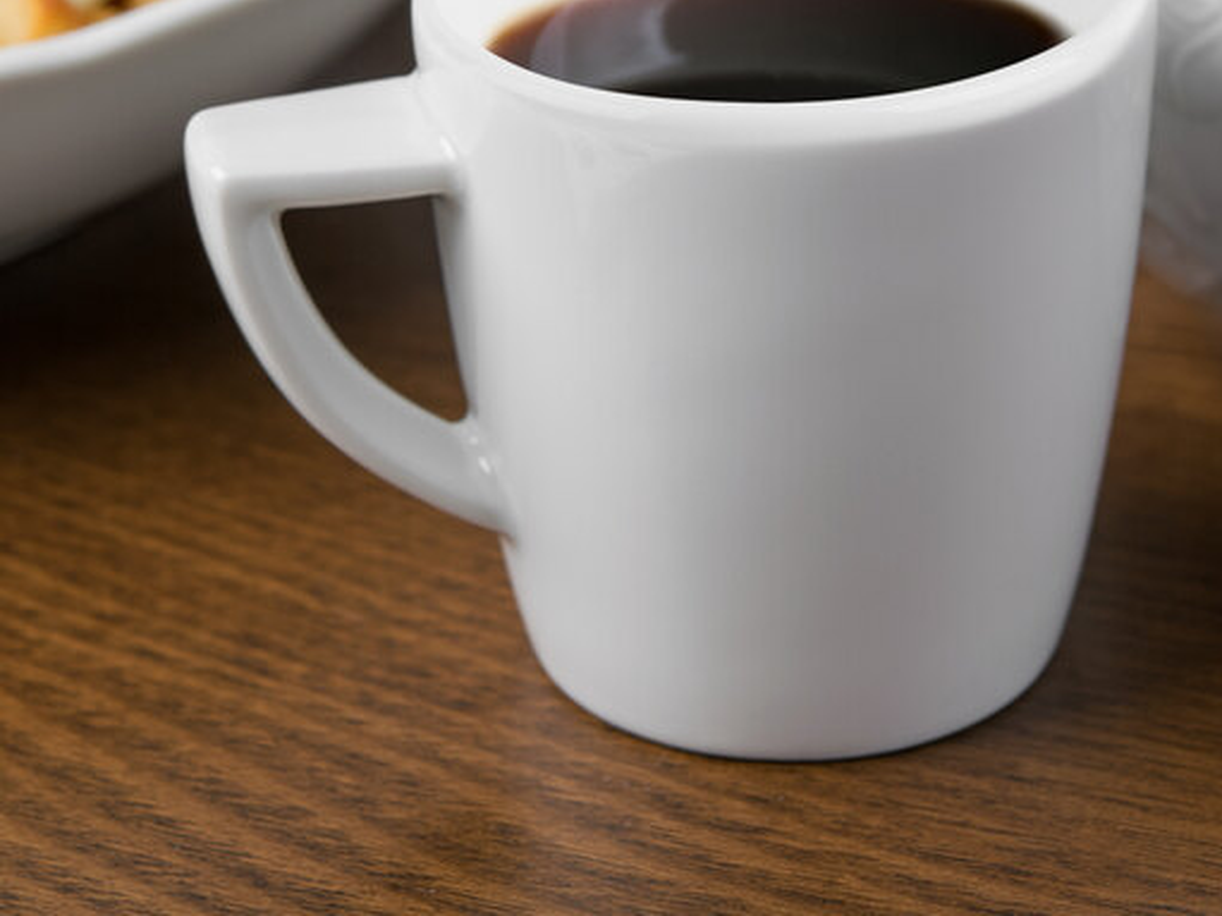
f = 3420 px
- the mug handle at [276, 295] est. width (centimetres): 2.7
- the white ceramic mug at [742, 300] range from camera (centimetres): 35.6
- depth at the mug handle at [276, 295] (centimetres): 37.8
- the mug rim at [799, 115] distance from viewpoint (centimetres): 34.5
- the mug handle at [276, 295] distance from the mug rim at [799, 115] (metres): 0.068
